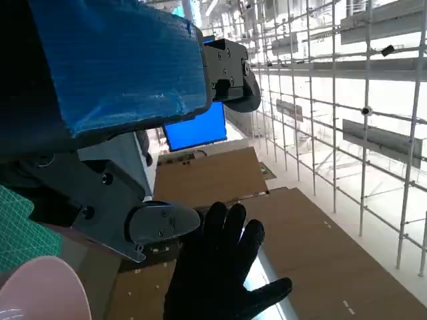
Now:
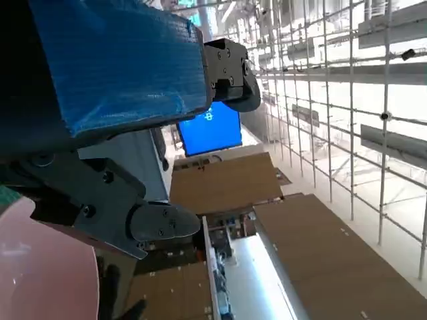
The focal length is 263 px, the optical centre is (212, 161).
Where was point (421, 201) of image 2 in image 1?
[399, 192]
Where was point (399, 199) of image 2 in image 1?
[379, 191]
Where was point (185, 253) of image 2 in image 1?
[170, 249]
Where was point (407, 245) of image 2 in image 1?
[386, 236]
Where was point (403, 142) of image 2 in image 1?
[383, 136]
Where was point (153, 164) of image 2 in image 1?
[136, 160]
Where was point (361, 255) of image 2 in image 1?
[343, 246]
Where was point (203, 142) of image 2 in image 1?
[188, 136]
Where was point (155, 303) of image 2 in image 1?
[140, 300]
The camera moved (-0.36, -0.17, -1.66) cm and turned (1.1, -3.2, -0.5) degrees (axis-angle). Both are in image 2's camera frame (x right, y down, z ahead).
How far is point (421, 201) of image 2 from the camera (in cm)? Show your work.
Match in image 1: (399, 192)
Lens distortion: small
Without the rotation = (399, 192) rotated by (-1.1, 3.2, 0.5) degrees = (422, 200)
Disparity in x = 422 − 421 = 1 px, too small to triangulate
Depth by eye ≈ 275.8 cm
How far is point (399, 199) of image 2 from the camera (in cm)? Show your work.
Match in image 1: (379, 191)
Lens distortion: small
Without the rotation = (379, 191) rotated by (-1.1, 3.2, 0.5) degrees = (401, 199)
Disparity in x = 401 − 399 = 2 px, too small to triangulate
Depth by eye ≈ 301.4 cm
